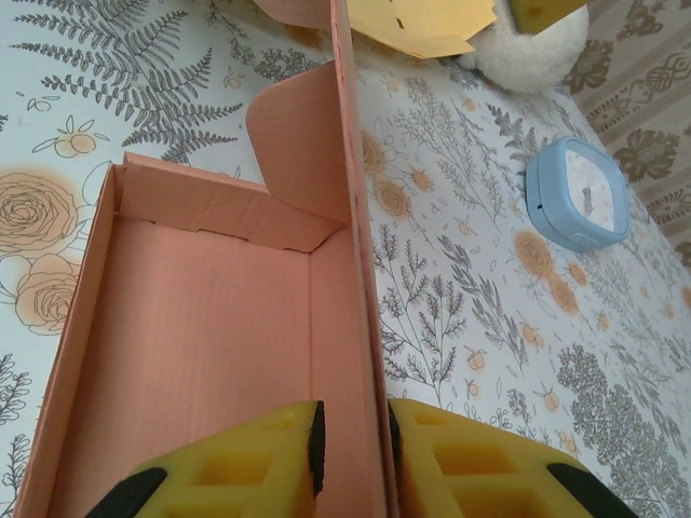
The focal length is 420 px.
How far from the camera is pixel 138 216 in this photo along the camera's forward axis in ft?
0.626

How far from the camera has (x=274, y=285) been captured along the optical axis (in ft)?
0.702

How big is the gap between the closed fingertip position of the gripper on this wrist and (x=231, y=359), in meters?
0.111

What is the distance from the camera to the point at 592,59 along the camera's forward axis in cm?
54.1

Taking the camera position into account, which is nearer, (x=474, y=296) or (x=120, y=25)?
(x=120, y=25)

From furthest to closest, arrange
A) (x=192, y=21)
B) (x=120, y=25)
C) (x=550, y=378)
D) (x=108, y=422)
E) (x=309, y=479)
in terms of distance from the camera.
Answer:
(x=550, y=378), (x=192, y=21), (x=120, y=25), (x=108, y=422), (x=309, y=479)

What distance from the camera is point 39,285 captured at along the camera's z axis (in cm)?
16.7

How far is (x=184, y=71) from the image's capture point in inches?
9.68

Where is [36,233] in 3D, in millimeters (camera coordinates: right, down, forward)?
(-130, -10, 173)

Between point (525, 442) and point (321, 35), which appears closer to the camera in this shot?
point (525, 442)

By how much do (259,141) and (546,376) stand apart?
0.842ft

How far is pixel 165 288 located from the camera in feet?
0.616

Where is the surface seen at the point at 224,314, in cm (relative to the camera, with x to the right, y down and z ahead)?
(-5.8, 2.6, 19.6)

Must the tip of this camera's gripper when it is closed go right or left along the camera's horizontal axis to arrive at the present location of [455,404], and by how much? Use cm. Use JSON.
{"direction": "right", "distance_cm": 6.1}

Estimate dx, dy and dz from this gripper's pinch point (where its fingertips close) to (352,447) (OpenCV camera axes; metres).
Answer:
(0.000, 0.034, 0.063)

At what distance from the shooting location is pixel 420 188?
0.310 m

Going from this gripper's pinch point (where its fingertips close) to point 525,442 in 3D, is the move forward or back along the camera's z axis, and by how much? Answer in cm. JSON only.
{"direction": "back", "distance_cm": 2.5}

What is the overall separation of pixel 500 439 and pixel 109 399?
0.498ft

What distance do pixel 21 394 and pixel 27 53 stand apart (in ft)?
0.533

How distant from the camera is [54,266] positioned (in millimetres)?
172

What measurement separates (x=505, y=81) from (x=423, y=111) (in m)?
0.112

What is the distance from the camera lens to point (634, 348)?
371 millimetres

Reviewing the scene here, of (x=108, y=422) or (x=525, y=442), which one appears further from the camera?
(x=108, y=422)

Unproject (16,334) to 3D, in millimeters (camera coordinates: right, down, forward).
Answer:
(-125, 28, 157)

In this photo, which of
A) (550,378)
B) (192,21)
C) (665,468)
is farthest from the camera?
(665,468)

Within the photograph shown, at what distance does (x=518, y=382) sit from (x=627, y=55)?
46.6 centimetres

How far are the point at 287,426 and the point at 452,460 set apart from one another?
2.9 cm
